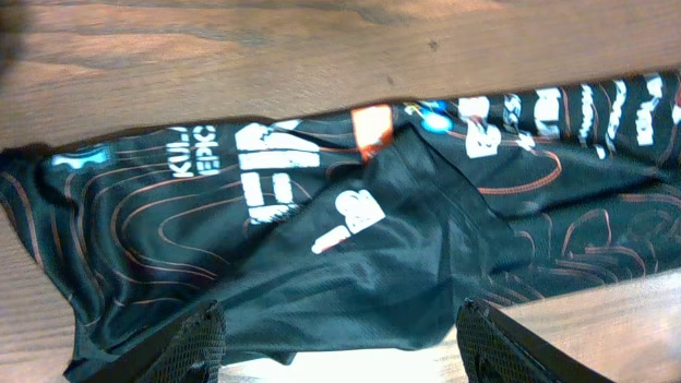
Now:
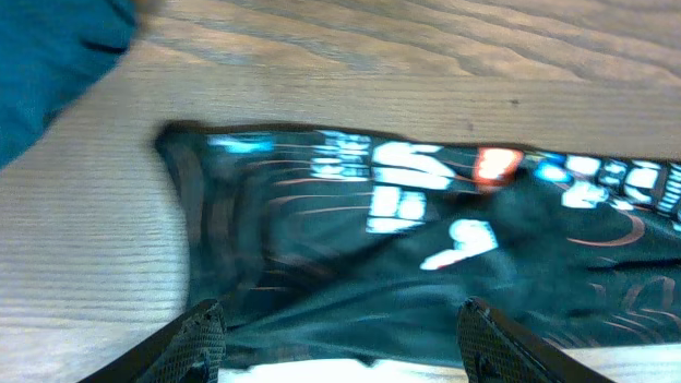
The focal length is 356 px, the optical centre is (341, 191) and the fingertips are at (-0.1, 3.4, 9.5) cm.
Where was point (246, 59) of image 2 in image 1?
[133, 59]
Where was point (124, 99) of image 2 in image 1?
[14, 126]
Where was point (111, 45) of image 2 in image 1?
out of view
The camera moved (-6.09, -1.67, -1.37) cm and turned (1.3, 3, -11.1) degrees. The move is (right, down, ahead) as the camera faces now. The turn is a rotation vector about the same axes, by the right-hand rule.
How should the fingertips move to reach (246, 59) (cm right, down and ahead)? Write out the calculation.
In image 1: (133, 59)
Lens distortion: small
Corrected for the turn = (133, 59) rotated by (-1.3, -3, 11.1) degrees = (139, 24)
Disparity in x = 139 - 246 = -107 px
Pixels from centre = 139 - 341 = -202 px
Depth = (focal length × move right - pixels from centre × move ahead) / disparity = (356 × (-6.09) - (-202) × (-1.37)) / (-107) = (-2168.04 - 276.74) / (-107) = -2444.78 / (-107) = 22.8 cm
Right of the camera = (x - centre x) × depth / focal length = (246 - 341) × 22.8 / 356 = -6.1 cm
Down from the camera = (y - centre y) × depth / focal length = (59 - 191) × 22.8 / 356 = -8.5 cm
Offset = (right, down, depth) - fingertips = (-6.1, -8.5, 22.8) - (-0.1, 3.4, 9.5) = (-6.0, -11.9, 13.3) cm
If I closed now, would that point be between the fingertips? no
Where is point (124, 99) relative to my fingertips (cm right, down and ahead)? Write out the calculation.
In image 1: (14, 126)
Lens distortion: small
Corrected for the turn = (14, 126) rotated by (-1.3, -3, 11.1) degrees = (-1, 65)
Disparity in x = -1 - 124 = -125 px
Pixels from centre = -1 - 341 = -342 px
Depth = (focal length × move right - pixels from centre × move ahead) / disparity = (356 × (-6.09) - (-342) × (-1.37)) / (-125) = (-2168.04 - 468.54) / (-125) = -2636.58 / (-125) = 21.1 cm
Right of the camera = (x - centre x) × depth / focal length = (124 - 341) × 21.1 / 356 = -12.9 cm
Down from the camera = (y - centre y) × depth / focal length = (99 - 191) × 21.1 / 356 = -5.5 cm
Offset = (right, down, depth) - fingertips = (-12.9, -5.5, 21.1) - (-0.1, 3.4, 9.5) = (-12.8, -8.9, 11.6) cm
If I closed now, would that point be between the fingertips? no
